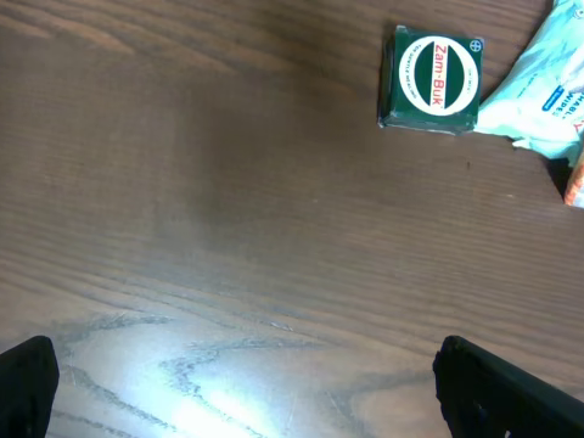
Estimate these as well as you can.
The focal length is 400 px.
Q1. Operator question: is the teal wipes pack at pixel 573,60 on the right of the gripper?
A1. yes

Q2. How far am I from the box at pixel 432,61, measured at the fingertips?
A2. 0.252 m

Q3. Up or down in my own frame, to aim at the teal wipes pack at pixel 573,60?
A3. up

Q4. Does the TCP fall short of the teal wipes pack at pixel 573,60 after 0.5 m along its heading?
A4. no

